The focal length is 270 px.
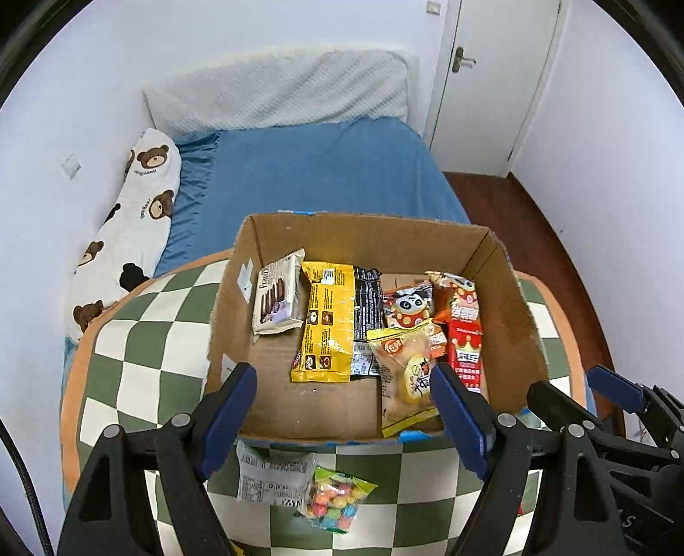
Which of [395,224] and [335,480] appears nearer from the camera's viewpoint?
[335,480]

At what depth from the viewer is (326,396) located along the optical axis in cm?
28.1

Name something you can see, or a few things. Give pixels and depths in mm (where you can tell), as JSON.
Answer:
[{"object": "clear yellow-edged bag", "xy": [405, 371]}, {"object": "blue sheet", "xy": [315, 170], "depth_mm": 1048}, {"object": "black pack", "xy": [367, 310], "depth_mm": 319}, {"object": "white door", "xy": [494, 78]}, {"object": "colourful candy bag", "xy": [336, 502], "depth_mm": 222}, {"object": "yellow pack", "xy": [327, 328], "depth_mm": 297}]

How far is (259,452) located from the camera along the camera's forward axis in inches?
9.58

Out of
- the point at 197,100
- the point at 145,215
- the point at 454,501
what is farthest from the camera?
the point at 197,100

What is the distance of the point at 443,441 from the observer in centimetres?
26.5

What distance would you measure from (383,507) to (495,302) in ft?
0.974

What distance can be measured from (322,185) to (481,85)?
133.8 centimetres

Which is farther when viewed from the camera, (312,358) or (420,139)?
(420,139)

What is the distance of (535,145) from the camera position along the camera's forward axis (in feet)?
4.849

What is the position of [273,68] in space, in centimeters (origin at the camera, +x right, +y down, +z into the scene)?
(-34.4, -108.0, 103.0)

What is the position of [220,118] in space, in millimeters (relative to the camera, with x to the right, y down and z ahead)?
(-659, -885, 1170)

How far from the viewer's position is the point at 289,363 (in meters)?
0.300

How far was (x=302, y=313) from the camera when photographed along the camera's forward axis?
32.0cm

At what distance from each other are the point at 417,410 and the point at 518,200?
219.7 centimetres

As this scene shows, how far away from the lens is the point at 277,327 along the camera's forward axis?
29.8 cm

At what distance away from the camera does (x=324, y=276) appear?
1.099 feet
